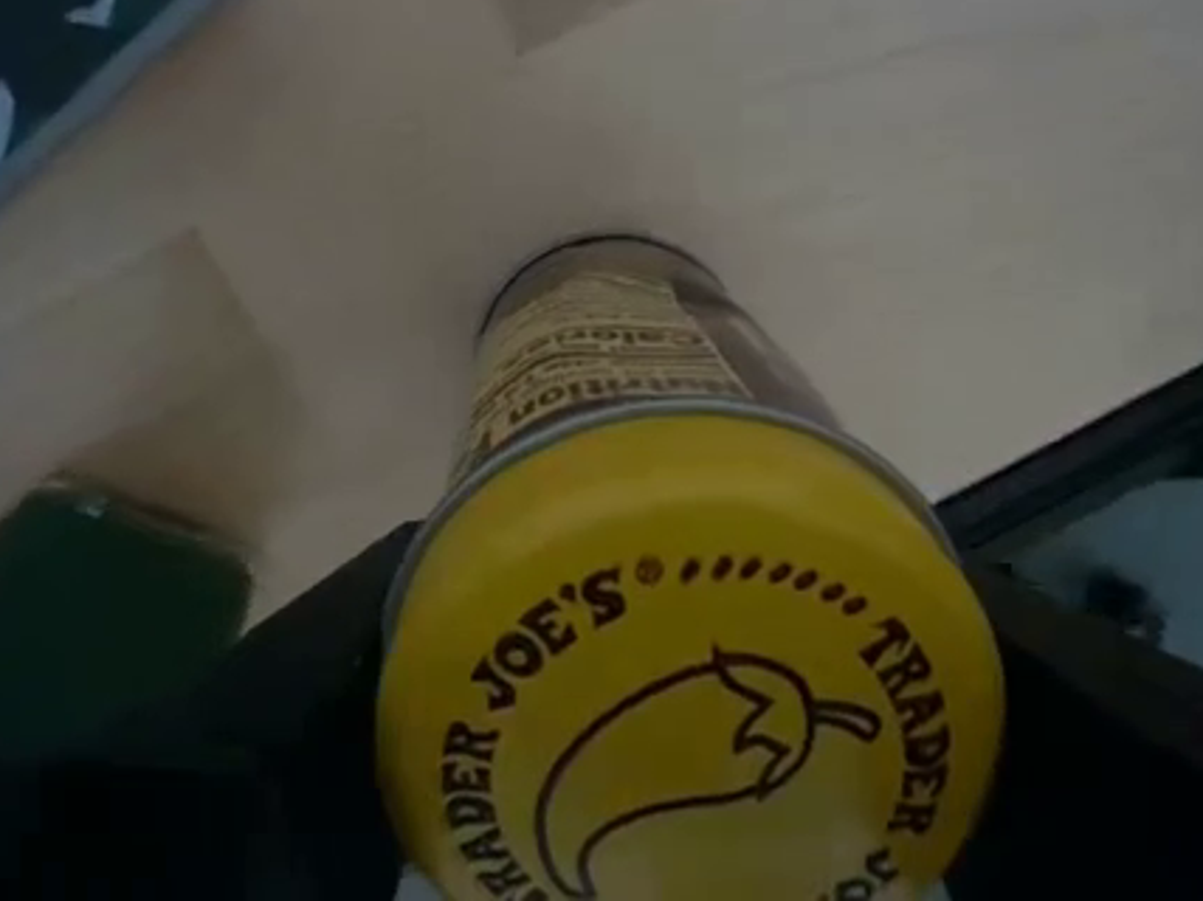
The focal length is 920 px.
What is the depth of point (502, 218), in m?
0.174
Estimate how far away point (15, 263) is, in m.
0.162
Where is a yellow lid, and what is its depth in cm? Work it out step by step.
Position in the image: (688, 705)
Edge pixels: (390, 657), (995, 657)
Size in the image = 995 - 390 = 605 px
Actual size ≈ 4.9 cm
Depth = focal length * actual size / size in the image = 920 * 4.9 / 605 = 7.5 cm
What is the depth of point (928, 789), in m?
0.075
